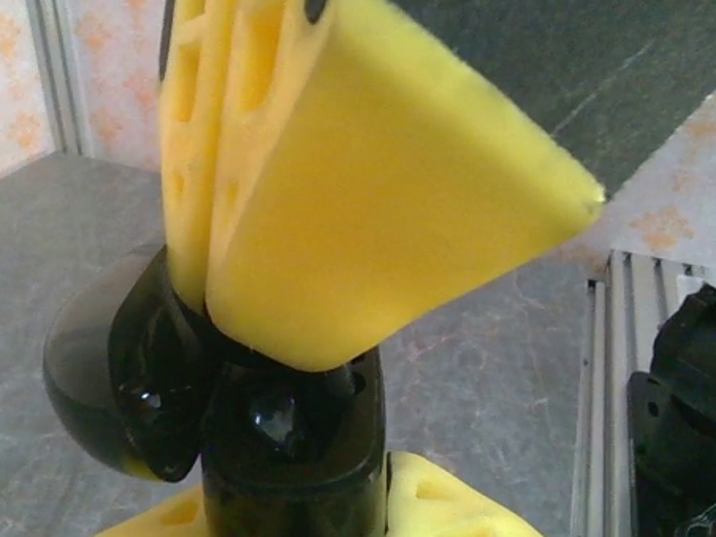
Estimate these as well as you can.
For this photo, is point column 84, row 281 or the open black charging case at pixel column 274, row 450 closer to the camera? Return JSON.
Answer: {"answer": "open black charging case at pixel column 274, row 450"}
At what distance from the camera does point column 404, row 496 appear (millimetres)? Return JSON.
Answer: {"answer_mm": 78}
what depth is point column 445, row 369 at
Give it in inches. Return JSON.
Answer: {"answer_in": 20.7}
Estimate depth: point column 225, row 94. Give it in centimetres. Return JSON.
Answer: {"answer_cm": 6.4}
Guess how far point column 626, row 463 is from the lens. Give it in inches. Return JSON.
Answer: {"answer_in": 18.1}
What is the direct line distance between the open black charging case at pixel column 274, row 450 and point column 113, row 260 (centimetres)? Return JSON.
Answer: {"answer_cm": 60.4}
